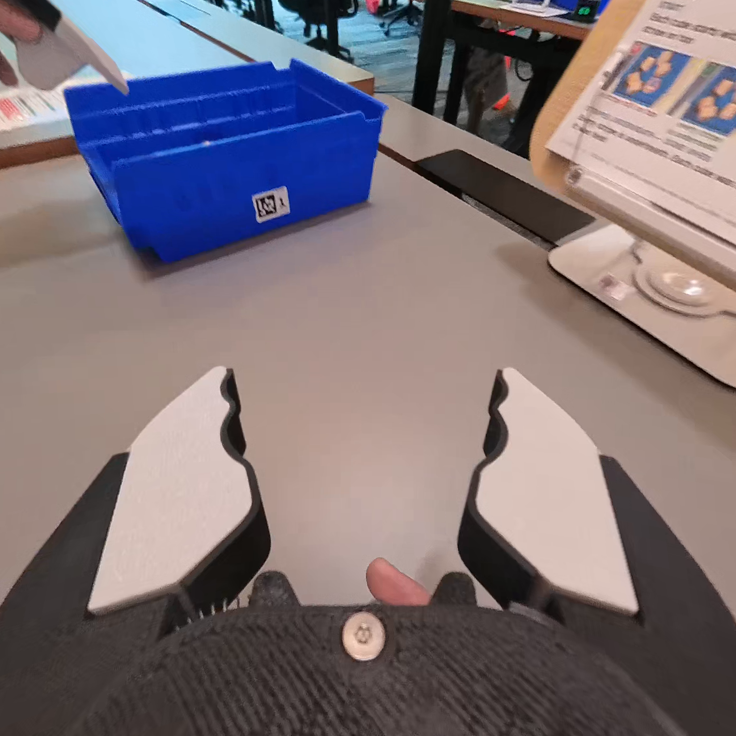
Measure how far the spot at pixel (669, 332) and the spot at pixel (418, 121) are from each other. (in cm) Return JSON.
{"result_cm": 55.0}
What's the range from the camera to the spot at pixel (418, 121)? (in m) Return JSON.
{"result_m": 0.664}
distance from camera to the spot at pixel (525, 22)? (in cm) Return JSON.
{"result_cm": 143.1}
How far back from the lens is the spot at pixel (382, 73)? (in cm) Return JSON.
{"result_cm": 338.0}
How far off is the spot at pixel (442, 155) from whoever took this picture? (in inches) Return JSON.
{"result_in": 22.8}
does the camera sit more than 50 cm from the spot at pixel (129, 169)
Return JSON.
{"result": false}
